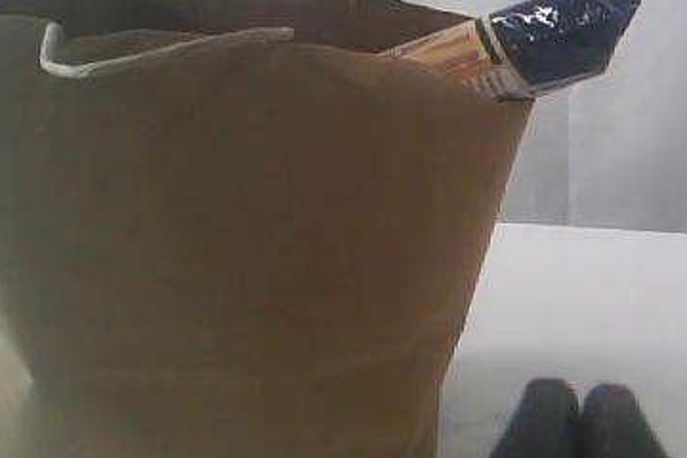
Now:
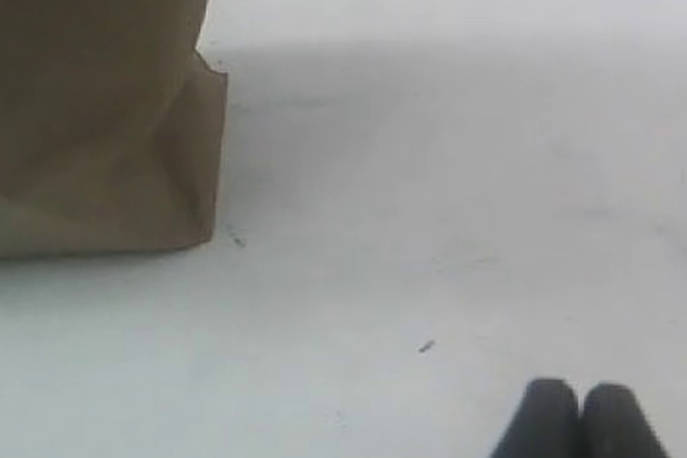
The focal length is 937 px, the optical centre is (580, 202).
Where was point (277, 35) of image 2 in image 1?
[479, 343]
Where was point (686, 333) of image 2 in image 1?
out of view
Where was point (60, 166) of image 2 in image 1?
out of view
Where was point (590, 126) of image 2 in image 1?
out of view
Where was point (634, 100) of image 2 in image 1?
out of view
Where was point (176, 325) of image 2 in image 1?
out of view
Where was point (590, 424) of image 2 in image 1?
on the gripper
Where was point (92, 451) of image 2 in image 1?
out of view
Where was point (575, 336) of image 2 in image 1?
out of view
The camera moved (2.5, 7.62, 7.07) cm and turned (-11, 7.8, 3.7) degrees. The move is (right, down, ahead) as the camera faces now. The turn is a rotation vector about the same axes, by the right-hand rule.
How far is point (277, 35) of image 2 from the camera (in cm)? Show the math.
Match in image 1: (479, 343)
Lens distortion: small
With the camera's turn undone = (479, 343) rotated by (11, -7.8, -3.7) degrees = (352, 174)
Disparity in y = 174 - 35 = 139 px
Pixels from centre = 174 - 202 = -28 px
Depth = (focal length * move down - pixels from centre * move ahead) / disparity = (937 * 7.62 - (-28) * 7.07) / 139 = (7139.94 - (-197.96)) / 139 = 7337.9 / 139 = 52.8 cm
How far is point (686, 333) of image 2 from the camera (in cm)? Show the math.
Match in image 1: out of view, so can't triangulate
Estimated depth: about 35.6 cm
